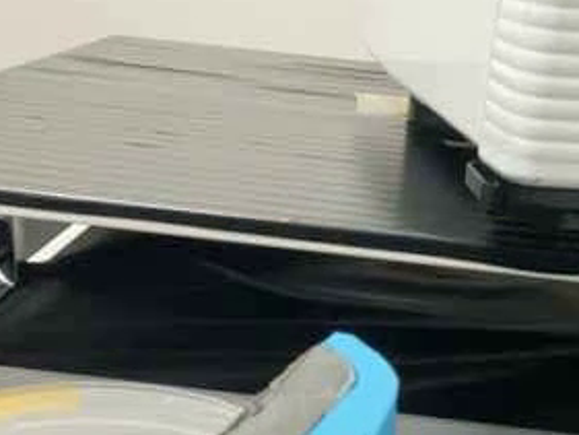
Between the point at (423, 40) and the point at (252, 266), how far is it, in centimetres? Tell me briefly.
About 35.6cm, straight-line.

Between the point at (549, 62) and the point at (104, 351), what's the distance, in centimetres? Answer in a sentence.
I get 43.3cm.

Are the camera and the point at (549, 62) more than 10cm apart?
Yes.

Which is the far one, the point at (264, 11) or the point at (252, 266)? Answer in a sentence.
The point at (264, 11) is further.

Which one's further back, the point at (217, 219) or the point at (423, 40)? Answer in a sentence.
The point at (423, 40) is farther.

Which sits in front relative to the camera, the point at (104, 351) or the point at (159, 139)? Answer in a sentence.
The nearer one is the point at (159, 139).

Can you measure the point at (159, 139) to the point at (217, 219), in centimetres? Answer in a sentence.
That's roughly 14.6cm.

